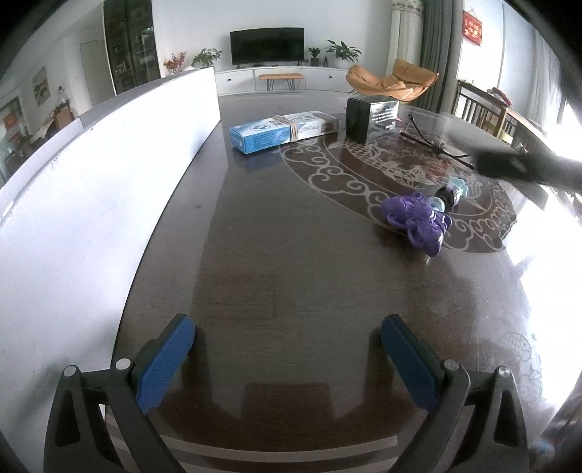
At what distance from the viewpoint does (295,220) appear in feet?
0.580

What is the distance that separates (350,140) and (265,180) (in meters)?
0.151

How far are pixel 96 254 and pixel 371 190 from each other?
23.0 centimetres

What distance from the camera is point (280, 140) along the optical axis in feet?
0.829

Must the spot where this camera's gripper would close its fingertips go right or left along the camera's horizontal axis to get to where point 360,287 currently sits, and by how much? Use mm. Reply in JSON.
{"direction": "right", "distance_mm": 47}

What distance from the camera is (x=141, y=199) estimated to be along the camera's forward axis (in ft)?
0.485

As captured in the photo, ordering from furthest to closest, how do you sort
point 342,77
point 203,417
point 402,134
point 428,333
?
1. point 342,77
2. point 402,134
3. point 428,333
4. point 203,417

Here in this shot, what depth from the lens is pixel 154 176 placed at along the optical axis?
6.44 inches

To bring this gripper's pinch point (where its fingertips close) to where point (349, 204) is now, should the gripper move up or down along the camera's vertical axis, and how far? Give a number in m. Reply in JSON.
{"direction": "up", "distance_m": 0.076}

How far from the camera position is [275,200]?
0.192 meters

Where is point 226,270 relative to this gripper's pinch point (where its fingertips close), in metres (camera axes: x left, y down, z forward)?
(0.041, -0.022, 0.018)

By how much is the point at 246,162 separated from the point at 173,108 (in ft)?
0.341

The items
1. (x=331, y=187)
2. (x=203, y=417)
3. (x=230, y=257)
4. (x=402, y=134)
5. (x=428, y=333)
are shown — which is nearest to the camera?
(x=203, y=417)

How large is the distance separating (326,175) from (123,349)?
23.2 centimetres

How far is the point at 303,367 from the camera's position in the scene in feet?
0.360

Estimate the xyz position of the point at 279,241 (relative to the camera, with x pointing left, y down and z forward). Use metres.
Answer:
(0.006, -0.008, 0.164)

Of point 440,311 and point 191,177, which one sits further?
point 191,177

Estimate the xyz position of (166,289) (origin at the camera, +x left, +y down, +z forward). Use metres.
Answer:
(0.084, 0.026, 0.138)

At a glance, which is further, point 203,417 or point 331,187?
point 331,187

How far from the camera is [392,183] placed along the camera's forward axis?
21.4 cm

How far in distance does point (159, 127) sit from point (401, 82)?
2.211m

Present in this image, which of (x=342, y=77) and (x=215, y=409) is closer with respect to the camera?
(x=215, y=409)

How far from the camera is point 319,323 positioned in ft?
0.412

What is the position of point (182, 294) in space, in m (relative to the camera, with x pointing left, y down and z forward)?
(0.069, 0.028, 0.137)

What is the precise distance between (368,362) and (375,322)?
26 mm

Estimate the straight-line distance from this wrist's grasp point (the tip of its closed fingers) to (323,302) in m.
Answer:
0.022

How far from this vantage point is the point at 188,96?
20.2 centimetres
